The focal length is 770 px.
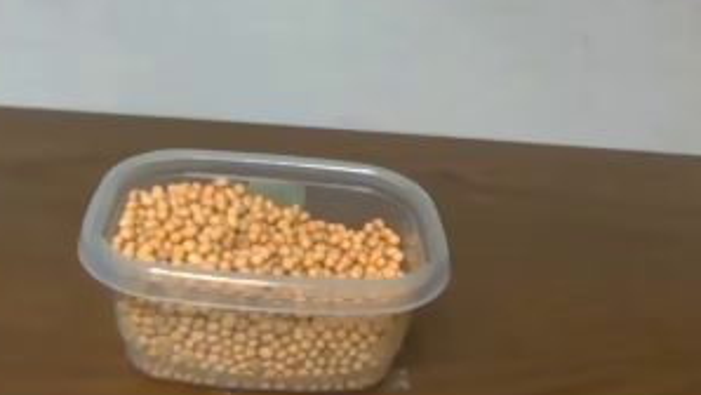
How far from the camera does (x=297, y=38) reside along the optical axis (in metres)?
0.592

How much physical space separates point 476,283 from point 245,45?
265mm

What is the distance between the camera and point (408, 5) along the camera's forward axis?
591mm

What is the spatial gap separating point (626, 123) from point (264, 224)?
412 millimetres

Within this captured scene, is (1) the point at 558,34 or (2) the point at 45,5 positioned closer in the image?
(2) the point at 45,5

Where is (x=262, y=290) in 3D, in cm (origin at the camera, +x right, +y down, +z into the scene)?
(-3.5, 3.7, 30.3)

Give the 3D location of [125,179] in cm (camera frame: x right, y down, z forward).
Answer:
(-10.7, -0.8, 36.3)

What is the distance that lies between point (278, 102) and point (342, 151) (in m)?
0.067

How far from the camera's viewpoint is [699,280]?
48.0 centimetres

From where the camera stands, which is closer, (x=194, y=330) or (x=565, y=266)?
(x=194, y=330)

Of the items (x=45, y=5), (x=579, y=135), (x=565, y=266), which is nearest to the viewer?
(x=565, y=266)

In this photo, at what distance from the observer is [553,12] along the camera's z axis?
60.8 centimetres

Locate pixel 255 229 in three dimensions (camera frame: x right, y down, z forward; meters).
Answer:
(-0.045, 0.015, 0.358)

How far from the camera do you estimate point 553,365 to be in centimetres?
38.7

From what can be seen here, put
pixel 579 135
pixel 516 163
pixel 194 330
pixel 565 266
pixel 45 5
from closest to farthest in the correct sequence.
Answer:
pixel 194 330, pixel 565 266, pixel 45 5, pixel 516 163, pixel 579 135

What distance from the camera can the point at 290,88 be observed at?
0.608 metres

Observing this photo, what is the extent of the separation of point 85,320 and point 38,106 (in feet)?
0.904

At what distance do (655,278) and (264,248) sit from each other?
265 mm

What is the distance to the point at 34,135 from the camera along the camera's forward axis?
55.5cm

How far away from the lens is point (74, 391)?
332 millimetres

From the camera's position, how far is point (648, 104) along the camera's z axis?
2.145ft

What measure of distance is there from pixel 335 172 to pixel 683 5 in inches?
14.76

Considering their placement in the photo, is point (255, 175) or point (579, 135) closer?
point (255, 175)
